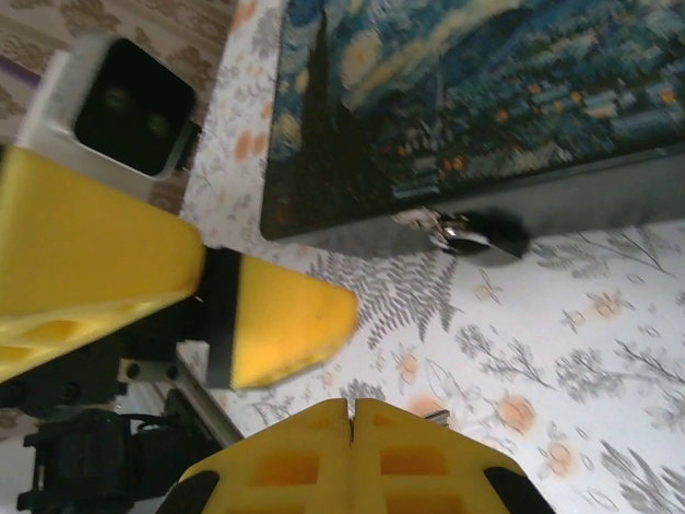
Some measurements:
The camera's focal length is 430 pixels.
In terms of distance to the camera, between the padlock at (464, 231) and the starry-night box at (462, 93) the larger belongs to the padlock.
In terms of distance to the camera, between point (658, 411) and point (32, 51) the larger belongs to point (32, 51).
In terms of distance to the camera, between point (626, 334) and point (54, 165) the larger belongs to point (626, 334).
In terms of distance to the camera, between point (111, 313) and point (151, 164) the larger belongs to point (151, 164).
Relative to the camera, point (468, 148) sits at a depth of 16 centimeters.
